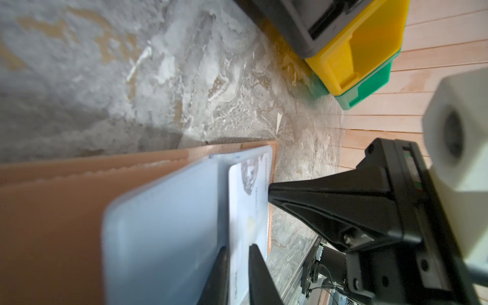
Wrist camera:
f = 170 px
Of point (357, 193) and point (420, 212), point (357, 193) is lower.
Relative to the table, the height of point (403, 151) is 0.090 m.
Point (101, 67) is 0.000 m above the table.
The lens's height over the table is 0.069 m.
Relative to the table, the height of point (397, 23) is 0.074 m.
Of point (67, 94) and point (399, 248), point (399, 248) is higher.
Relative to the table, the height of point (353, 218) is 0.069 m.
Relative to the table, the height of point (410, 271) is 0.100 m.
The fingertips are 0.021 m off the table.
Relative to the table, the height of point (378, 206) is 0.080 m.
